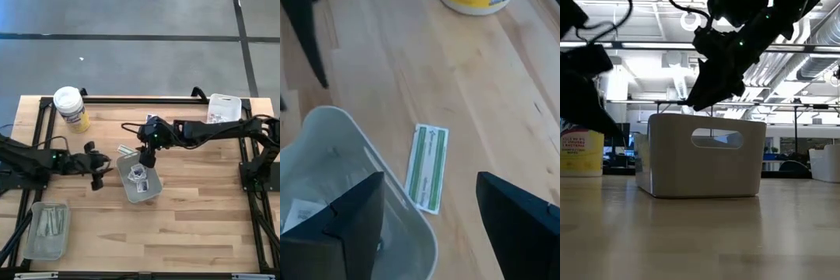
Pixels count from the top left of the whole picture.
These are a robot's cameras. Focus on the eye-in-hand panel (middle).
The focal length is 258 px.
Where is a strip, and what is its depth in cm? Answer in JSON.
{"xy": [428, 166], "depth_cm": 25.7}
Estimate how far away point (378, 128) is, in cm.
27.3
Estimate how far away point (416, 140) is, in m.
0.269
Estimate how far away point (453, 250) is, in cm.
22.5
